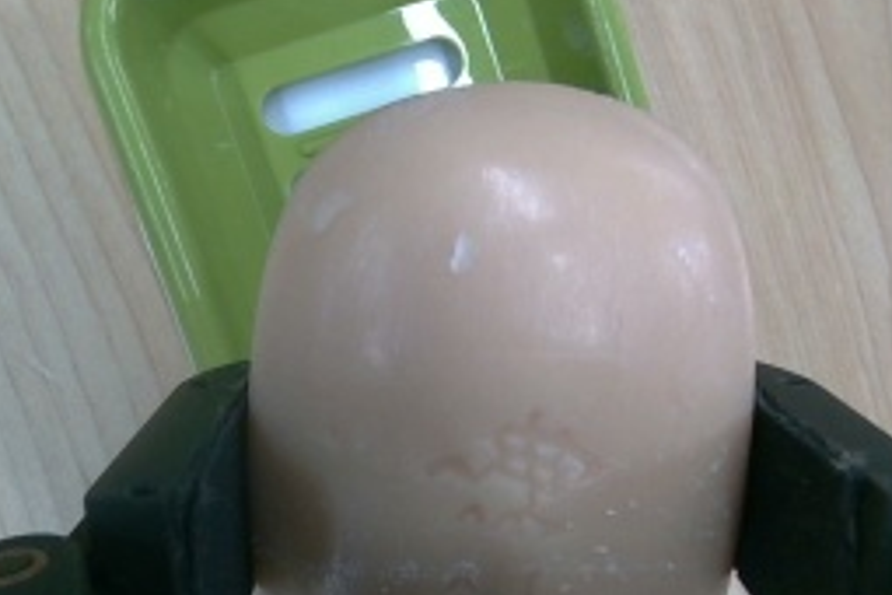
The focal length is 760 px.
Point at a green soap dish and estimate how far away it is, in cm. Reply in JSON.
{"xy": [239, 61], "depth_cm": 15.2}
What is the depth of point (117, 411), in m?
0.167
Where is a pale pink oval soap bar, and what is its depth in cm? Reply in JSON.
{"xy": [501, 351], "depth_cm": 7.3}
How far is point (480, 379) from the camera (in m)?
0.073
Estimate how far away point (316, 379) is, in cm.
7.8
